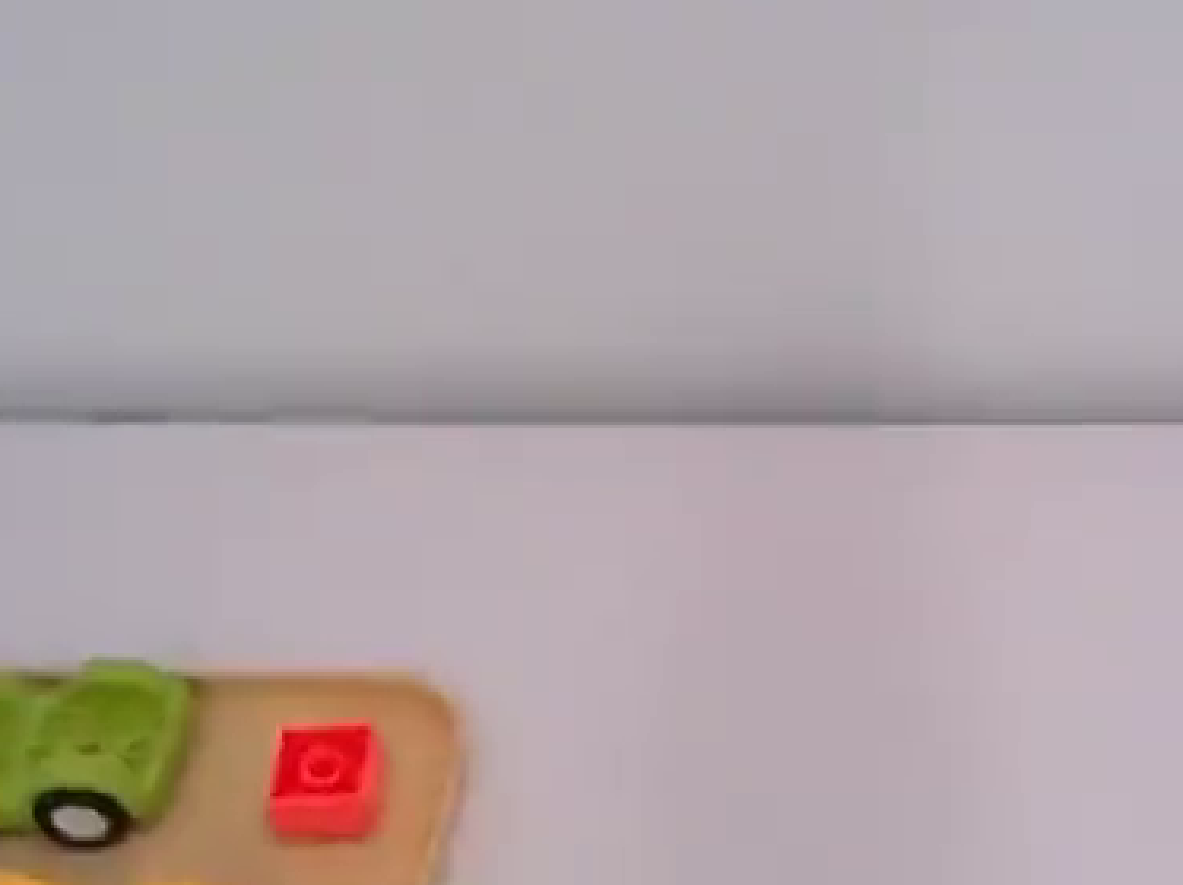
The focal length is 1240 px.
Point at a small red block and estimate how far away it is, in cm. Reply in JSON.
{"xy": [328, 762], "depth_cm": 40.3}
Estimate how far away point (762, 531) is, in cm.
51.7
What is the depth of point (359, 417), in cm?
60.7
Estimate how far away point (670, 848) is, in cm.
40.1
